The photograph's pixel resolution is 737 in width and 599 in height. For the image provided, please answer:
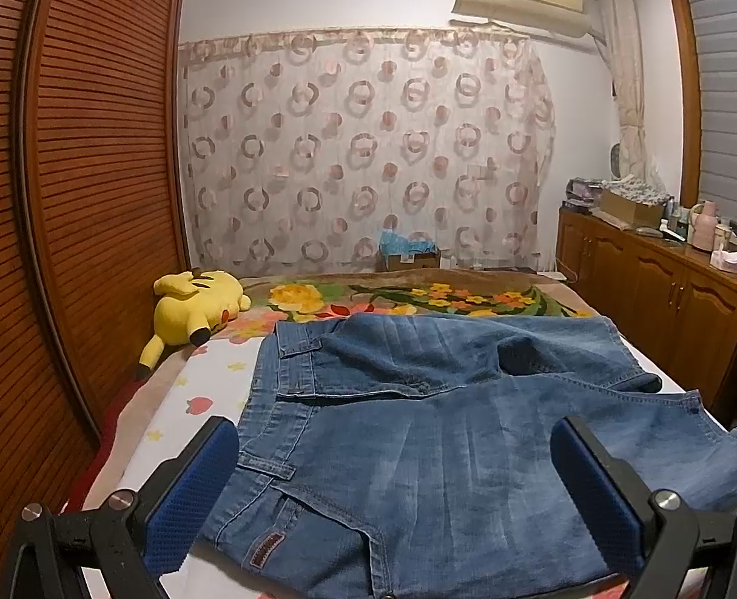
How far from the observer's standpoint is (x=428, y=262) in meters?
2.044

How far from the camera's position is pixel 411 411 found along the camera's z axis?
35.9 cm

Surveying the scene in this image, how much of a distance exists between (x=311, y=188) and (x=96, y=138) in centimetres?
147.6

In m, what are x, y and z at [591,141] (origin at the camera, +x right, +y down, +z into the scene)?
(1.442, -1.067, 2.014)

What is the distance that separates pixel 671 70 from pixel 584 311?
1.594 metres

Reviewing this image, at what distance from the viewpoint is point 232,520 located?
0.781ft

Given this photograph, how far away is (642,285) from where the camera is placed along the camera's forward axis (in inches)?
56.56

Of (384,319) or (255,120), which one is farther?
(255,120)

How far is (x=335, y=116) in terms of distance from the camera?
77.86 inches

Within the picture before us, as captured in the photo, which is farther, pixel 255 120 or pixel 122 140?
pixel 255 120

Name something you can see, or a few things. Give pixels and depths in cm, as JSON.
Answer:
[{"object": "jeans", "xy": [452, 456], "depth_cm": 29.8}]

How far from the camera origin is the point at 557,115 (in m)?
1.970

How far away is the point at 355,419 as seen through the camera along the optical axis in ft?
1.157

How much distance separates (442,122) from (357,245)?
894 millimetres

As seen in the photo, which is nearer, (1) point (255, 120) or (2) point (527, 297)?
(2) point (527, 297)

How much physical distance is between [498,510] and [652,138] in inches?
92.43

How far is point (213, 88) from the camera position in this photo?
6.103ft

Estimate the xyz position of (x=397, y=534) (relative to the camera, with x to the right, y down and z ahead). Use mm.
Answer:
(18, 166, 230)
